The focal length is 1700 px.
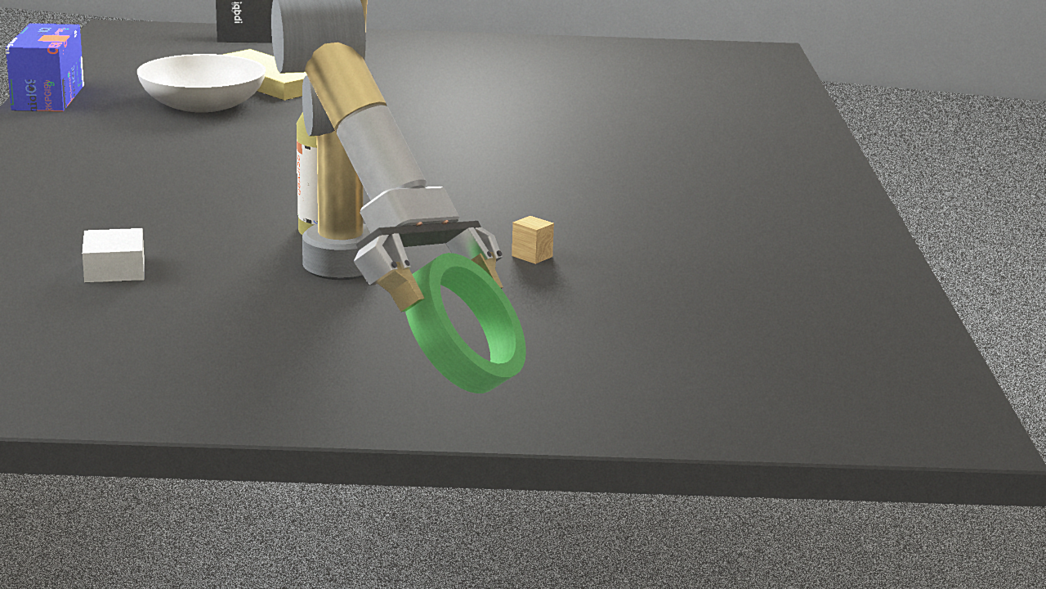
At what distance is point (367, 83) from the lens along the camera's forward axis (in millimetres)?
1192

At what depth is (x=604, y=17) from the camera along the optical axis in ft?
17.32

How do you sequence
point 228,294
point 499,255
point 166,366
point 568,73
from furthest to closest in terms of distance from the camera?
point 568,73 → point 228,294 → point 166,366 → point 499,255

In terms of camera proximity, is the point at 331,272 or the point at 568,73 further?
the point at 568,73

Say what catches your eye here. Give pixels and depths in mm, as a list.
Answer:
- box [45,67]: 1995 mm
- bowl [201,76]: 2111 mm

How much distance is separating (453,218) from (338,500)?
62.10 inches

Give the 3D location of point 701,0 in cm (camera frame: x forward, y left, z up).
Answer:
(519.1, -54.5, 89.7)

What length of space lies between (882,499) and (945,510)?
5.098ft

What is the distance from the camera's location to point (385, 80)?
2.19 metres

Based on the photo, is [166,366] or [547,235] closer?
[166,366]

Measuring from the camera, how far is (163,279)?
1.54 meters

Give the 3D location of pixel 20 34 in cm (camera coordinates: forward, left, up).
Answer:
(203.7, 60.2, 31.1)

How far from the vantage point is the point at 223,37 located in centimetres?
234.4

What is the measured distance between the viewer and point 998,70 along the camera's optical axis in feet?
16.62

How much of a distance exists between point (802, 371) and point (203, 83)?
3.276 ft

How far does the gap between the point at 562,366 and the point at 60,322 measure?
0.43 m

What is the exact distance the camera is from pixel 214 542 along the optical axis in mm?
2578

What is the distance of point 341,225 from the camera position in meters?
1.55
